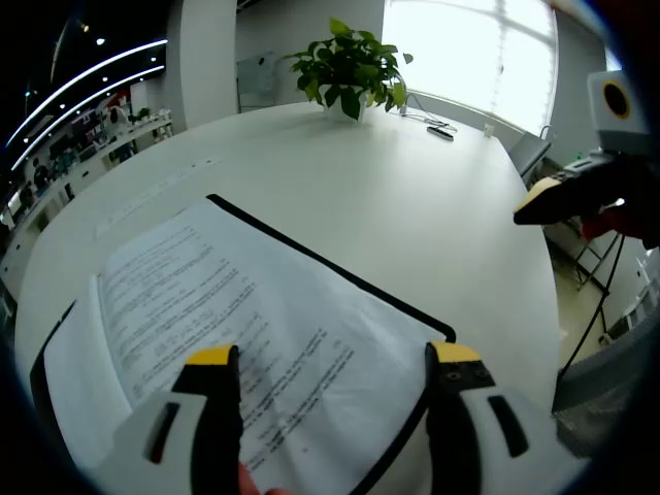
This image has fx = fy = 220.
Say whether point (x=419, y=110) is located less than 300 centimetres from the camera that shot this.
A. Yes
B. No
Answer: A. Yes
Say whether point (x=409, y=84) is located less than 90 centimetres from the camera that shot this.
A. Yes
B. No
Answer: B. No
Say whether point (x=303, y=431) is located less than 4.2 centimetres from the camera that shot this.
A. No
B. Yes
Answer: A. No
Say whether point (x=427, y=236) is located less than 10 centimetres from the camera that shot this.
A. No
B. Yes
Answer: A. No
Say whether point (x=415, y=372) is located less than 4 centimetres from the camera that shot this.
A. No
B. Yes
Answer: A. No
